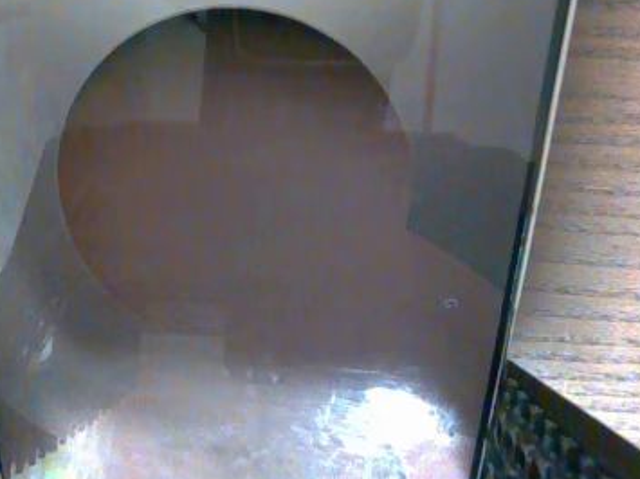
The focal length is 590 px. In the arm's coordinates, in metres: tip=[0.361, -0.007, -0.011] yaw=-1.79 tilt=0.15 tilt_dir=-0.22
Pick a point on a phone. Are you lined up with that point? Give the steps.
Phone: at (244, 42)
Going straight down, the gripper lands at: (245, 393)
Error right in the picture ≈ 0.000 m
Error up in the picture ≈ 0.055 m
Picture right, in the arm's axes = (cos(yaw), sin(yaw)) = (cos(-1.79), sin(-1.79)) = (-0.217, -0.976)
Picture up, in the arm's axes = (-sin(yaw), cos(yaw)) = (0.976, -0.217)
Move = error right * picture right + error up * picture up = 0.000 * (-0.217, -0.976) + 0.055 * (0.976, -0.217) = (0.054, -0.012) m
Goal = tip + move = (0.361, -0.007) + (0.054, -0.012) = (0.415, -0.019) m
Length of the move = sqrt(0.054^2 + (-0.012)^2) = 0.055 m
Lined up (within 0.02 m)? 0.055 >= 0.02, so no
